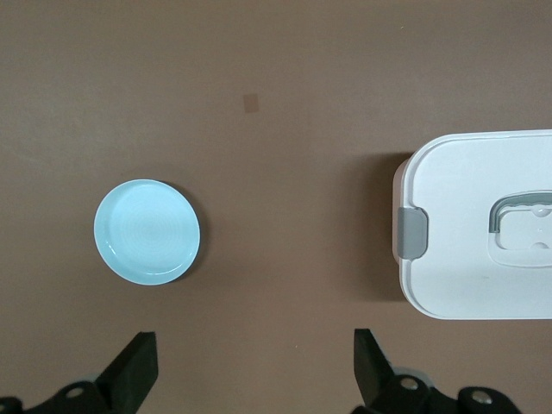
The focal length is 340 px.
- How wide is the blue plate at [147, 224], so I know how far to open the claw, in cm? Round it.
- around 19 centimeters
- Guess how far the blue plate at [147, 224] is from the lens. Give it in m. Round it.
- around 0.58 meters
